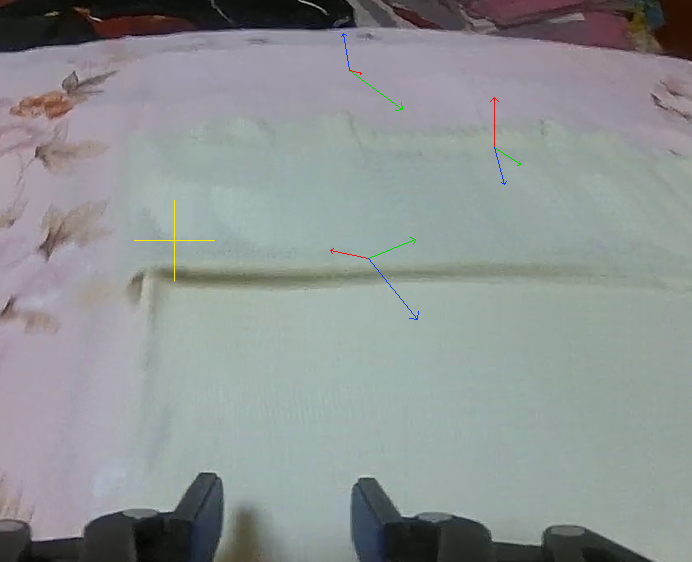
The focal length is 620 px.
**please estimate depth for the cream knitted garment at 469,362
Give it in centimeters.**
26.1

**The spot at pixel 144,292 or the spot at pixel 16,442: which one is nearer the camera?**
spot at pixel 16,442

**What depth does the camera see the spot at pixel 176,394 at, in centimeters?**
23.4

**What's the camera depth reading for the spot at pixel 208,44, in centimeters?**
54.4

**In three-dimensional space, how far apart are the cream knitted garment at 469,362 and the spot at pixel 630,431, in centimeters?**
7.8

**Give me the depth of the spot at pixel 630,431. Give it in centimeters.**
24.0

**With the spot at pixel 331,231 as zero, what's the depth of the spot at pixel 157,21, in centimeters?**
83.2

